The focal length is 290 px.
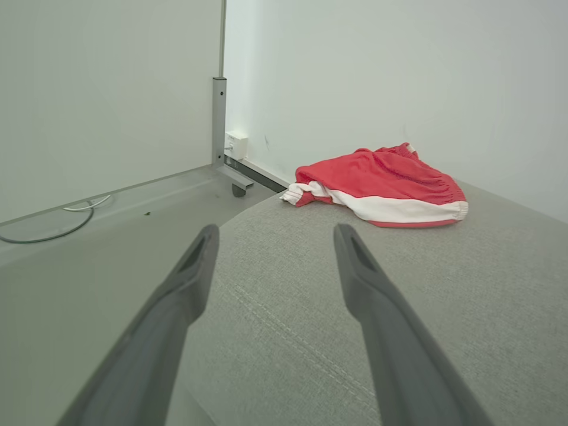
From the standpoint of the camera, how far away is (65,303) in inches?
22.41

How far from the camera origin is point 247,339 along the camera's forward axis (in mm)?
268

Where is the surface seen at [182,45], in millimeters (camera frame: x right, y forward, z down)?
(-271, 763, -449)

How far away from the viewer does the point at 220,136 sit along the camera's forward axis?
0.975m

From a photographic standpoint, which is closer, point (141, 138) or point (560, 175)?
point (560, 175)

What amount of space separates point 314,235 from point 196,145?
0.719 m

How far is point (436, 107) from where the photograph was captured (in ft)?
2.241

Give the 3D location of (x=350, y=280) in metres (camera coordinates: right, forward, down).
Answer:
(0.020, 0.087, 0.020)

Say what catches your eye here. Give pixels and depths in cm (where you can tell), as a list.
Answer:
- cable (49, 238)
- garment (382, 187): 38.3 cm

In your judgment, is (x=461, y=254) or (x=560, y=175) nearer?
(x=461, y=254)

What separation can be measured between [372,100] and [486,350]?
0.669m

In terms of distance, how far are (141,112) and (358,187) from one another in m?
0.654

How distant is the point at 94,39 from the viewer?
61.4cm

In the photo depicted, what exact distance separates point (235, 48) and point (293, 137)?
0.367 meters

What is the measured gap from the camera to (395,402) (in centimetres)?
6.0

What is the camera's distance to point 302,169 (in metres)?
0.423

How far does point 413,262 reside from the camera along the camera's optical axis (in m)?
0.312

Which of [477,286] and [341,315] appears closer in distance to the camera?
[341,315]
